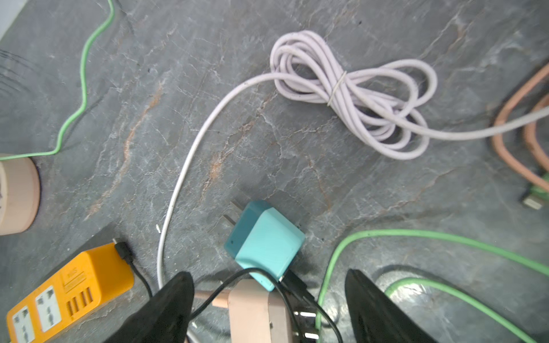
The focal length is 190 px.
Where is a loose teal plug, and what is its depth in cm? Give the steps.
Location: (267, 243)
Edges: (237, 221), (290, 262)
Apparent span = √((290 − 237)² + (262 − 221)²) = 67 px
Real span ≈ 4.5 cm
Distance from the camera = focal length × real span ÷ apparent span = 190 × 4.5 ÷ 67 = 12.8 cm
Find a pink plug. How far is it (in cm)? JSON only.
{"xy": [256, 311], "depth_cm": 13.3}
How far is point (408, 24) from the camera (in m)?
0.13
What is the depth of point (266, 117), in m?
0.16
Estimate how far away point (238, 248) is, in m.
0.14
